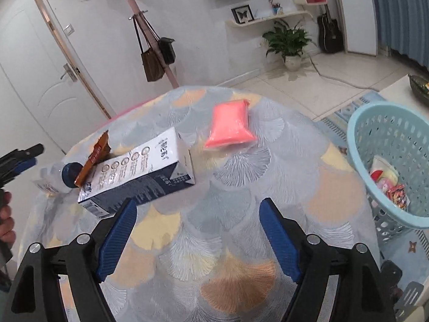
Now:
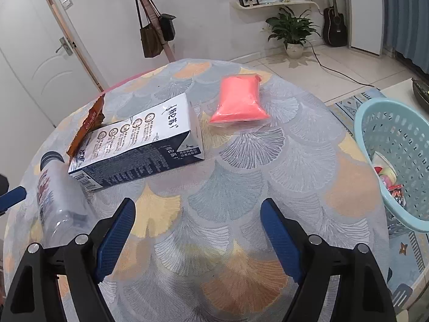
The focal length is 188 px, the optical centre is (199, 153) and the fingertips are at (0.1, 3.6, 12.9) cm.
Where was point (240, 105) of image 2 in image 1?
[229, 130]
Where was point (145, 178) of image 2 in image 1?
[145, 203]
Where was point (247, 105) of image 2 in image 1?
[236, 129]
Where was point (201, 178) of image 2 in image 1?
[197, 197]
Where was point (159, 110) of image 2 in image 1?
[153, 144]
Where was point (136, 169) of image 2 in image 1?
[137, 196]
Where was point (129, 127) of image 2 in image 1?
[128, 160]
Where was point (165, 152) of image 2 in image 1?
[160, 180]
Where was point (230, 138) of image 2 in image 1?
[223, 160]
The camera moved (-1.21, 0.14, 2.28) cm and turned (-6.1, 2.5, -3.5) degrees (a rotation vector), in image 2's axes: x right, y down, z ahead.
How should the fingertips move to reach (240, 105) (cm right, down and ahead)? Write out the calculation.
Same point in image 1: (229, 130)
Lens distortion: small
With the camera's turn undone = (229, 130) rotated by (6.1, -2.5, 3.5) degrees = (223, 111)
Disparity in x = 223 - 240 = -17 px
Pixels from centre = 223 - 199 = 24 px
Depth = (focal length * move right - pixels from centre * move ahead) / disparity = (188 * (-1.21) - 24 * 2.28) / (-17) = (-227.48 - 54.72) / (-17) = -282.2 / (-17) = 16.6 cm
Right of the camera: about 3.7 cm
Down from the camera: about -4.5 cm
From the fingertips = (right, down, depth) - fingertips = (3.7, -4.5, 16.6) - (0.1, 3.6, 12.9) = (3.6, -8.1, 3.7) cm
Between the fingers? no
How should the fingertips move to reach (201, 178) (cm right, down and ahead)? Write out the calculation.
Same point in image 1: (197, 197)
Lens distortion: small
With the camera's turn undone = (197, 197) rotated by (6.1, -2.5, 3.5) degrees = (187, 176)
Disparity in x = 187 - 201 = -14 px
Pixels from centre = 187 - 199 = -12 px
Depth = (focal length * move right - pixels from centre * move ahead) / disparity = (188 * (-1.21) - (-12) * 2.28) / (-14) = (-227.48 - (-27.36)) / (-14) = -200.12 / (-14) = 14.3 cm
Right of the camera = (x - centre x) * depth / focal length = (201 - 199) * 14.3 / 188 = 0.2 cm
Down from the camera = (y - centre y) * depth / focal length = (178 - 153) * 14.3 / 188 = 1.9 cm
From the fingertips = (right, down, depth) - fingertips = (0.2, 1.9, 14.3) - (0.1, 3.6, 12.9) = (0.1, -1.7, 1.4) cm
Between the fingers? no
